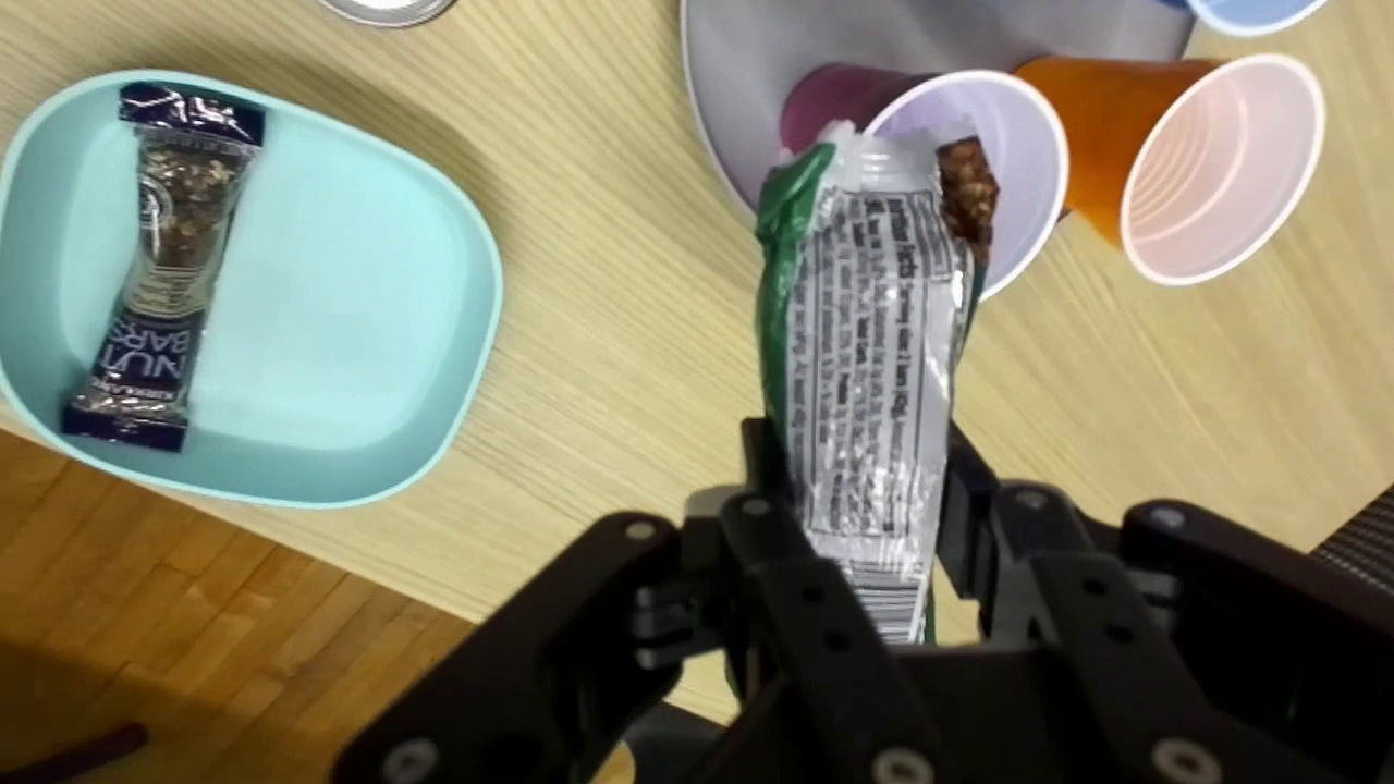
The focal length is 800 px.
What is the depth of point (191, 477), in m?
0.38
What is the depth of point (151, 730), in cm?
142.8
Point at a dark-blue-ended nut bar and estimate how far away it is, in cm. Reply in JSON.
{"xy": [180, 256], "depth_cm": 33.3}
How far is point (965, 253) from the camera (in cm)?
13.0
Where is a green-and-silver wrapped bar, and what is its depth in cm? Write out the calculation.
Pixel: (872, 326)
Edges: (762, 383), (952, 383)
Size in pixels = 952 − 762 = 190 px
Physical size ≈ 3.2 cm
Distance = focal length × physical size / size in pixels = 800 × 3.2 / 190 = 13.5 cm
